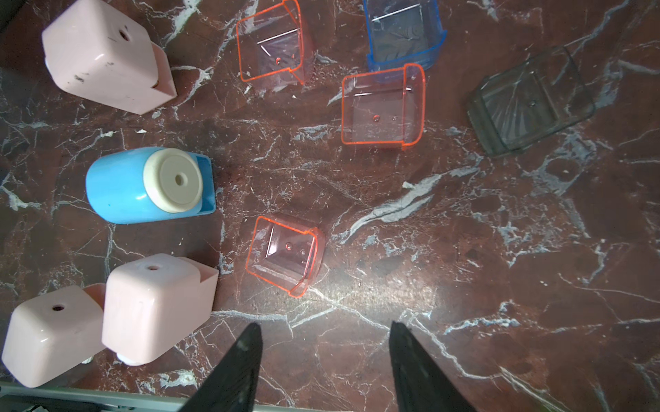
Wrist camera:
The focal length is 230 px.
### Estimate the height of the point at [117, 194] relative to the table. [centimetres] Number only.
8.4

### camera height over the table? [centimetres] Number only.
21.6

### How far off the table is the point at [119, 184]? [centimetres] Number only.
8.4

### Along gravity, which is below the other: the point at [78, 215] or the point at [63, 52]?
point at [78, 215]

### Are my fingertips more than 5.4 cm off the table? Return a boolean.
true

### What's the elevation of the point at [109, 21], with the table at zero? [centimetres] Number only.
7.0

